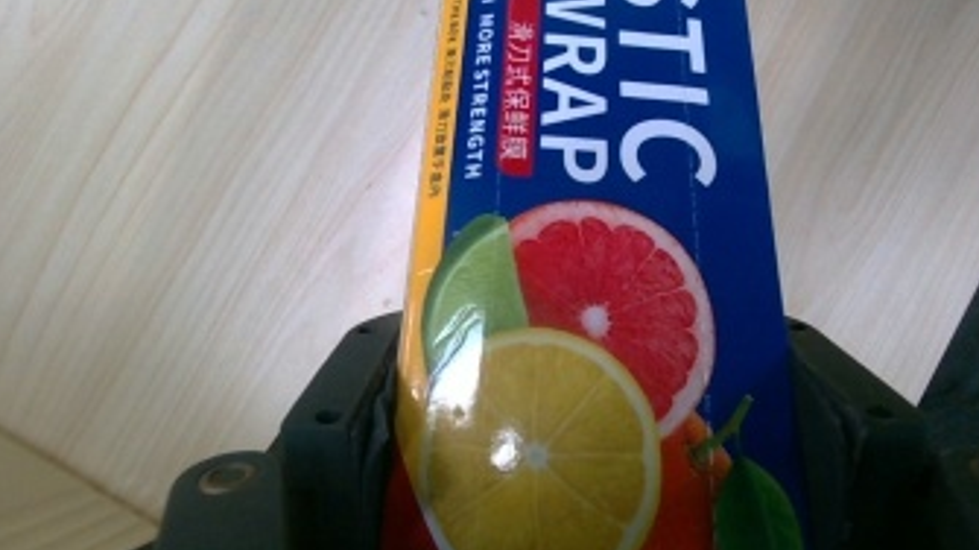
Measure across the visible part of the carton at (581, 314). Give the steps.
Physical size ≈ 5.3 cm
Edge pixels: (407, 314), (781, 314)
Apparent size = 781 - 407 = 374 px
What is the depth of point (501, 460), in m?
0.081
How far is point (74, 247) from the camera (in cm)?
27.0
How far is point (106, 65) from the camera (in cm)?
27.0
